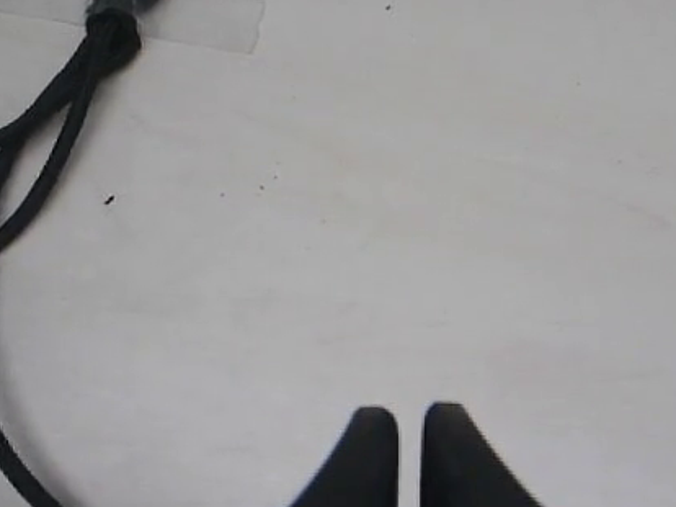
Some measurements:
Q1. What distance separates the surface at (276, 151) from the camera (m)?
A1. 0.344 meters

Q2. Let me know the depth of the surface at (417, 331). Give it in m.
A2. 0.309 meters

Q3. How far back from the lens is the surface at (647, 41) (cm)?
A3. 35.9 centimeters

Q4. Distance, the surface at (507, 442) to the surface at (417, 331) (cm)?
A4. 5.3 centimeters

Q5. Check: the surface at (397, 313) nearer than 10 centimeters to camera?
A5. nope

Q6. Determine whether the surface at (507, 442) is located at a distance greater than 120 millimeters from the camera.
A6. yep

